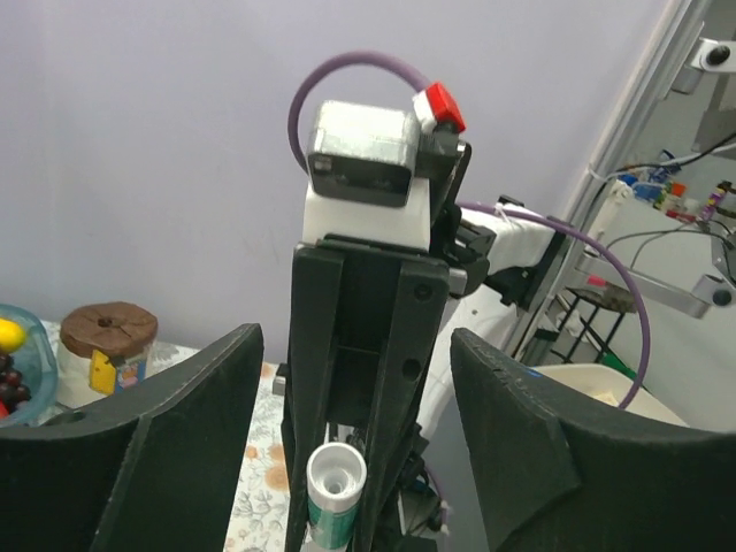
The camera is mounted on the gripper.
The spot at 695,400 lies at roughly 224 cm from the camera.
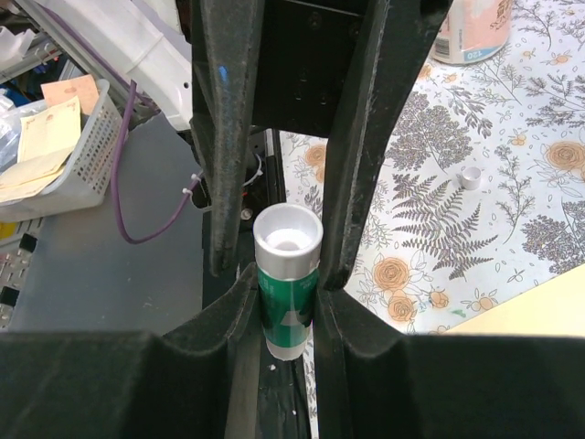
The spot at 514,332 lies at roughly 33 cm from the camera.
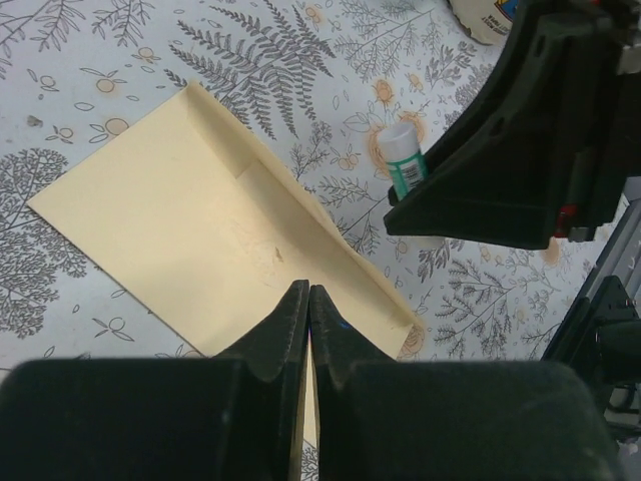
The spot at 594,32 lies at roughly 13 cm from the camera.
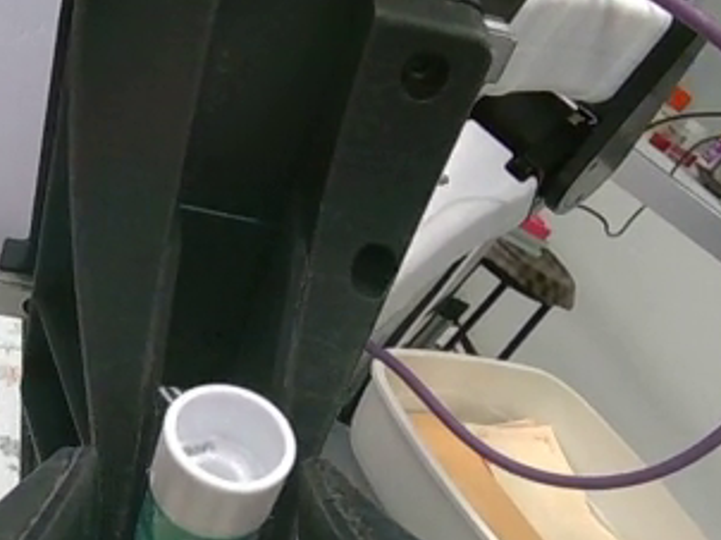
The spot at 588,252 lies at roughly 297 cm from the camera.
